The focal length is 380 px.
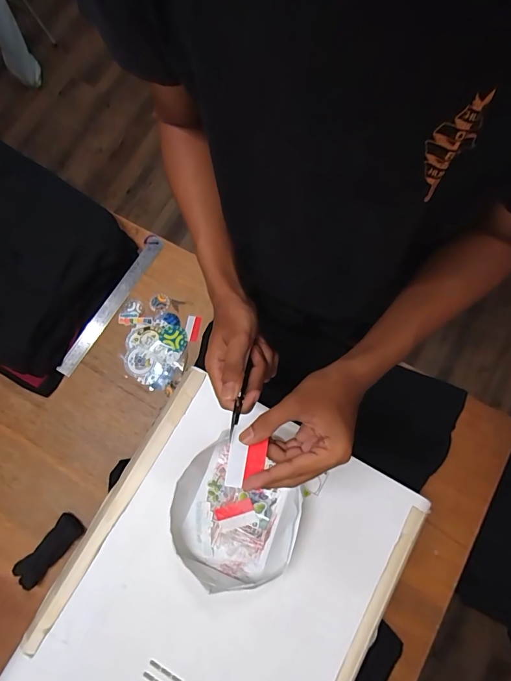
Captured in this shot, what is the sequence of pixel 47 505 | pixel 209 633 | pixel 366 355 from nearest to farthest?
pixel 366 355
pixel 209 633
pixel 47 505

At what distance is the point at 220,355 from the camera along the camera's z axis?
1.343 ft

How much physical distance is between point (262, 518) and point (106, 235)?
23.59 inches

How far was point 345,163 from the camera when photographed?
455mm

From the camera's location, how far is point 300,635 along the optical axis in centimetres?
50.9

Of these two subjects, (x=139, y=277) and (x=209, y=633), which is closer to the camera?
(x=209, y=633)

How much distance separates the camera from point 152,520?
0.539 metres

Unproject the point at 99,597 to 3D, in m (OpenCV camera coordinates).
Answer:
(-0.208, 0.342, 0.511)

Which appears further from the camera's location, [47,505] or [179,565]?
[47,505]

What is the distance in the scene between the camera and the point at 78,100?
5.888ft

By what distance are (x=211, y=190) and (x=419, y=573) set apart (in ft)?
2.328

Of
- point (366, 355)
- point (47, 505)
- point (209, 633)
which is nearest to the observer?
point (366, 355)

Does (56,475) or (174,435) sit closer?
(174,435)

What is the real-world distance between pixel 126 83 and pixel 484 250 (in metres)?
2.000

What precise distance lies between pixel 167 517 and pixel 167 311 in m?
0.387

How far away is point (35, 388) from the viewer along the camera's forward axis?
0.728 meters

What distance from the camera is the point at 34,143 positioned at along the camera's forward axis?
170.1cm

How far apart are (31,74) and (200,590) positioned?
226.3cm

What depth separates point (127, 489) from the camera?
546mm

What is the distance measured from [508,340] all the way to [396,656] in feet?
4.255

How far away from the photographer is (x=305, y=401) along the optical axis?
0.364m

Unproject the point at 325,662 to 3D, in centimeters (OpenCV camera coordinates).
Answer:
(9.1, 41.9, 49.9)

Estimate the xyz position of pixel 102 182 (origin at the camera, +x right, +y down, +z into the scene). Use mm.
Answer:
(-685, -708, 1719)
